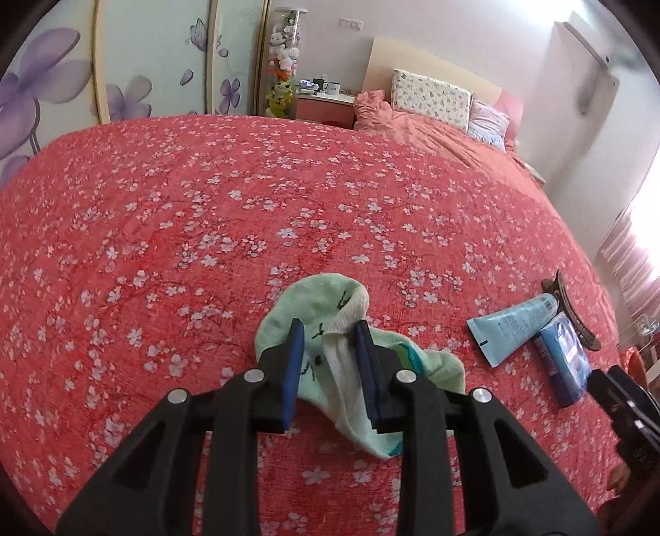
From where the camera is, is the surface at 514,96 the more distant one compared to the surface at 498,389?
yes
By what amount is the surface at 325,250 deeper than the surface at 451,419 in centimetres?
10.5 cm
Check whether the surface at 373,440 lies at a greater depth than the surface at 271,144.
no
What's the depth of the surface at 152,93 in this frame in centimetres?
62.2 cm
I need the actual distance from the surface at 373,440 to the surface at 271,144, not the on-screen one. Measure in centimetres.
28.3 cm
distance from the surface at 451,419 to the surface at 152,93 in centimetres?
117.7 cm
Using depth, how far is the surface at 498,389 from the surface at 325,250 in centimetres?
14.7 cm
